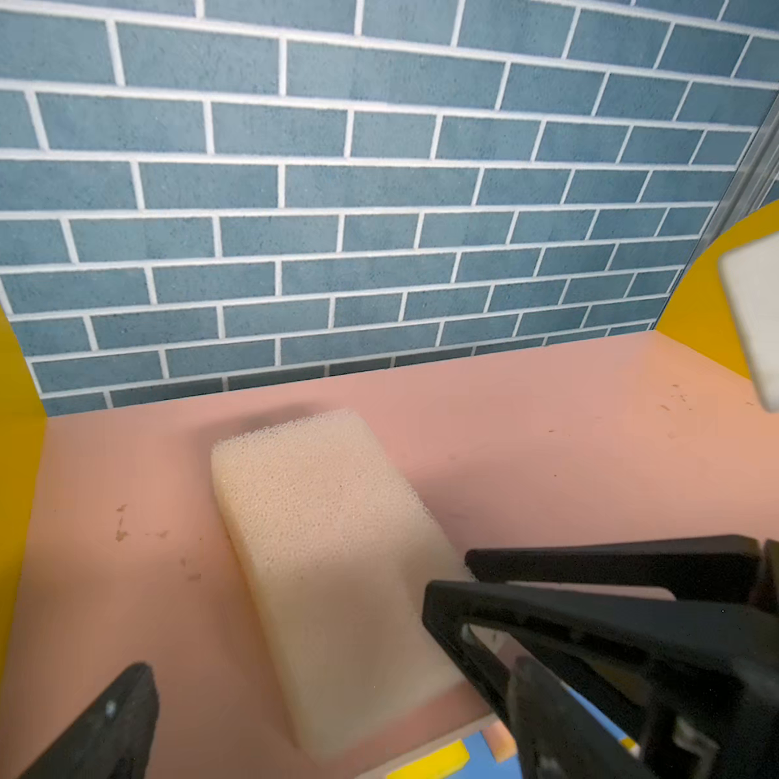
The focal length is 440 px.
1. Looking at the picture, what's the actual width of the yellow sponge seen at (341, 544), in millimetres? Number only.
76
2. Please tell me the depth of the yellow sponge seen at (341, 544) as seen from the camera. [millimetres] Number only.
152
